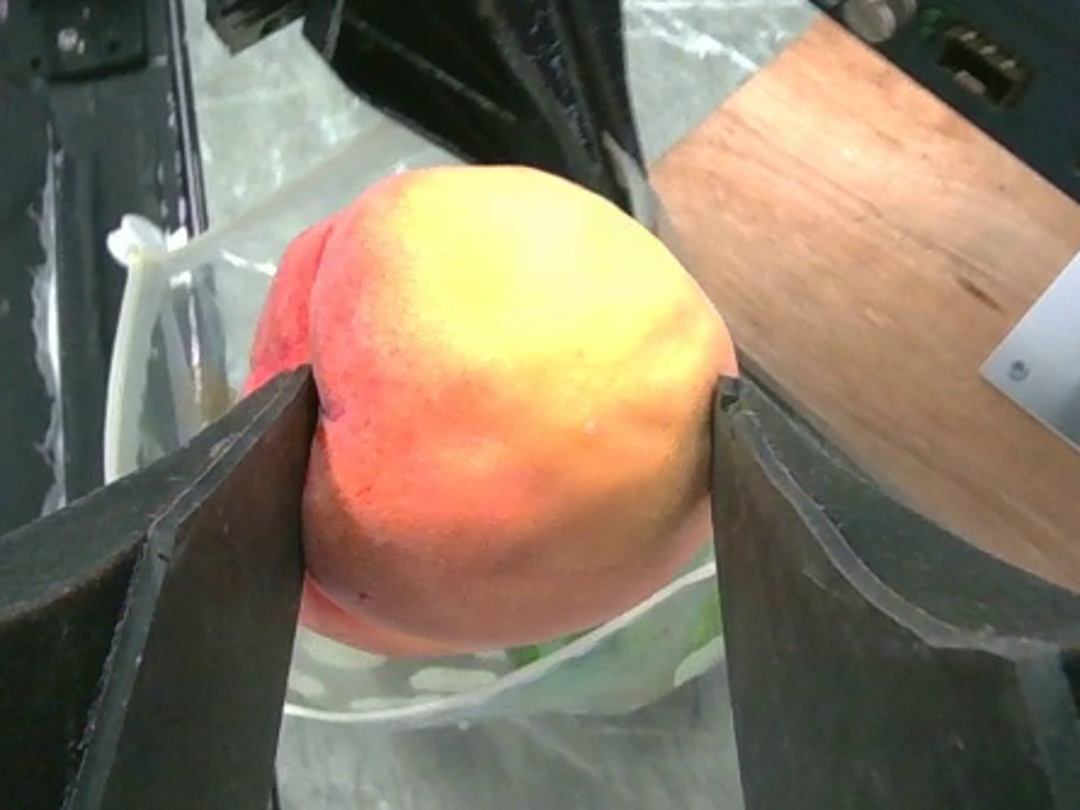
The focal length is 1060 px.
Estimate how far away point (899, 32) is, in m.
0.19
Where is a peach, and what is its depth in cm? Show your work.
Position in the image: (503, 328)
Edge pixels: (443, 169), (554, 636)
Apparent size = √((554 - 443)² + (636 - 169)²) = 480 px
Physical size ≈ 6.4 cm
Depth = focal length × physical size / apparent size = 1060 × 6.4 / 480 = 14.1 cm
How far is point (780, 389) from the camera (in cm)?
45.0
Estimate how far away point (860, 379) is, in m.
0.45
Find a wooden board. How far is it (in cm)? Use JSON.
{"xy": [874, 236], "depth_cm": 47.9}
